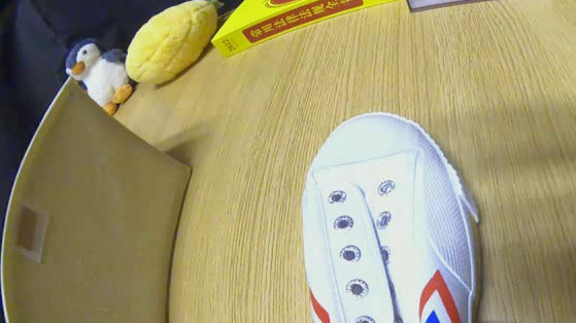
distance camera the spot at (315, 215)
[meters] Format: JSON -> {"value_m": 0.168}
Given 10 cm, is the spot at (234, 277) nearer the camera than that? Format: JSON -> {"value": false}
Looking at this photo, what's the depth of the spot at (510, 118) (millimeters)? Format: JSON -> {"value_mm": 181}
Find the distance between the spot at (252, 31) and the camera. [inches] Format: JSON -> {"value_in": 17.3}
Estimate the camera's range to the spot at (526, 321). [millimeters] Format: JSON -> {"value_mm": 111}
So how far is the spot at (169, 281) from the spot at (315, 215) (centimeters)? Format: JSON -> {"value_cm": 19.1}
